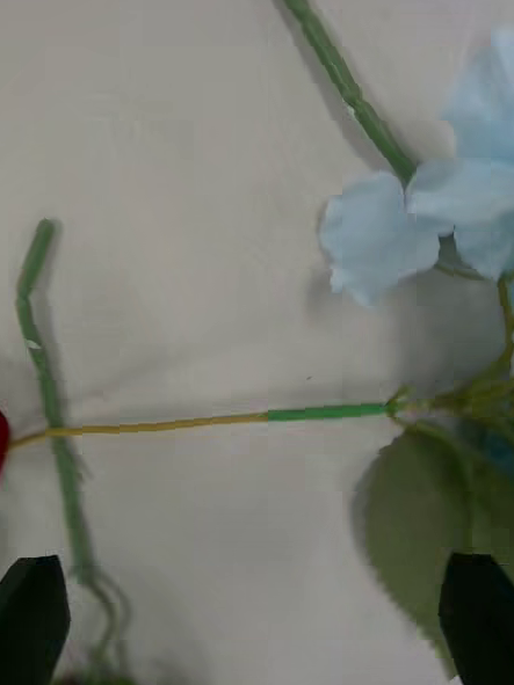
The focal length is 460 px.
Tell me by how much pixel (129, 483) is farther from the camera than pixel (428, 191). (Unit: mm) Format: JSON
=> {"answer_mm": 39}
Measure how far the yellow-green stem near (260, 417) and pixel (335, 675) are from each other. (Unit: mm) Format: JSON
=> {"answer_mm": 145}
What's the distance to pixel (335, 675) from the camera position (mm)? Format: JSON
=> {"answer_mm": 224}
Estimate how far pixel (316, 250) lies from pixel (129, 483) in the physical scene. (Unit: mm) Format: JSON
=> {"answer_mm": 128}
